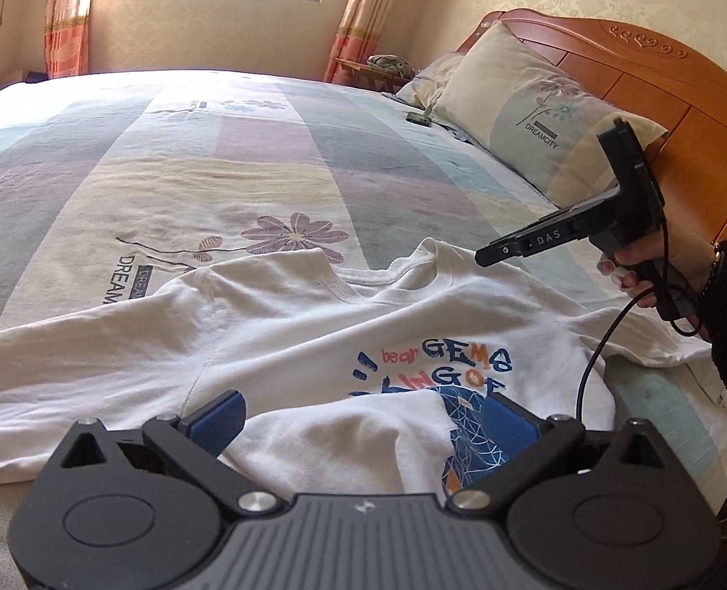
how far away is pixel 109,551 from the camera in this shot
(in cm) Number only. 3.6
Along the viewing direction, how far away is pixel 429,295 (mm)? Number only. 328
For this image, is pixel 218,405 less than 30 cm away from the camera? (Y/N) Y.
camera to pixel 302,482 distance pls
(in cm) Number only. 16.0
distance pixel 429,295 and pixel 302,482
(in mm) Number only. 211
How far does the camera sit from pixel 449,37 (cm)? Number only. 169.9
